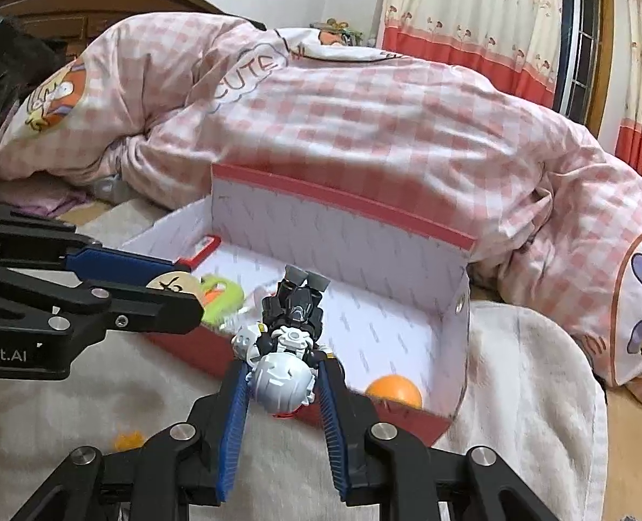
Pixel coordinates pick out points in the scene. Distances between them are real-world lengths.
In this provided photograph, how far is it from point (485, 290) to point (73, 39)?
53.33 inches

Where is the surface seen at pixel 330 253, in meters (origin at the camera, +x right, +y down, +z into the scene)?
(0.010, -0.007, 0.334)

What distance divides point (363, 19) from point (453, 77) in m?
2.49

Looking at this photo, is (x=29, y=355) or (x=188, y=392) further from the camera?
(x=188, y=392)

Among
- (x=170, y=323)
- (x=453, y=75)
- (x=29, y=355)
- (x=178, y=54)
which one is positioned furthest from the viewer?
(x=178, y=54)

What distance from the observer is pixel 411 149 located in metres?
0.30

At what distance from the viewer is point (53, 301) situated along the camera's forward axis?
81 mm

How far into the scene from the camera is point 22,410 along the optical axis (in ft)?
0.45

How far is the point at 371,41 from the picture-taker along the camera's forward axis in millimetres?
2173

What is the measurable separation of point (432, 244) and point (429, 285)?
43 mm

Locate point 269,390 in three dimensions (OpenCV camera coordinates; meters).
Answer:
(-0.016, 0.042, 0.100)

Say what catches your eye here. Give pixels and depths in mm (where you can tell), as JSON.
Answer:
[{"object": "orange ball", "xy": [393, 391]}, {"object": "beige fleece blanket", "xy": [528, 434], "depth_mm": 205}]

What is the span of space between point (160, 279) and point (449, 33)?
2643 millimetres

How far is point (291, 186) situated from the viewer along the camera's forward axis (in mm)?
314

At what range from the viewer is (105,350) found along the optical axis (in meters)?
0.20

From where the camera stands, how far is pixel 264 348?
11.6cm

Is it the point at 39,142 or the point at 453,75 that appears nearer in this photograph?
the point at 453,75

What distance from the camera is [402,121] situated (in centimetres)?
30.1
